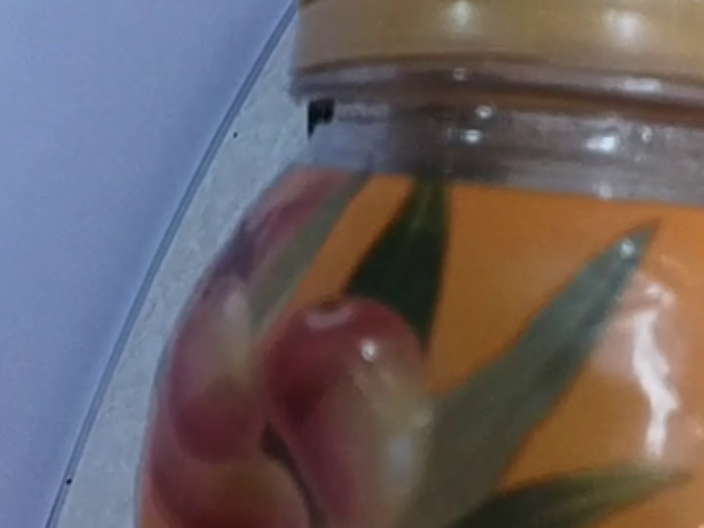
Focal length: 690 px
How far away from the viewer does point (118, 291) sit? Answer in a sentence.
From where the picture was taken, point (118, 291) is about 67.6 centimetres away.
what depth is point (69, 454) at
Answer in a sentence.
In camera coordinates, point (69, 454) has a depth of 64.4 centimetres.
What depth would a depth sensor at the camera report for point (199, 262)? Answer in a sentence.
The distance between the lens and point (199, 262) is 63.8 centimetres.
